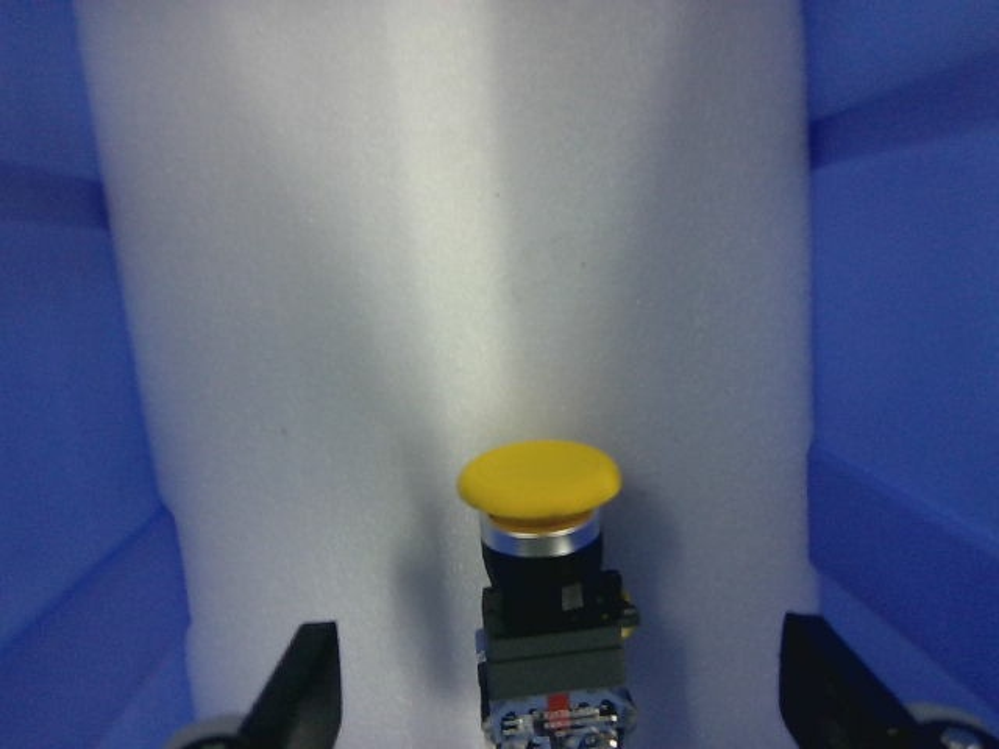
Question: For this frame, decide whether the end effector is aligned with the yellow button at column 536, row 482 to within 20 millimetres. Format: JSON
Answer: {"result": false}

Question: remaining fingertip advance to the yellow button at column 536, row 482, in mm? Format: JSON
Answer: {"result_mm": 13}

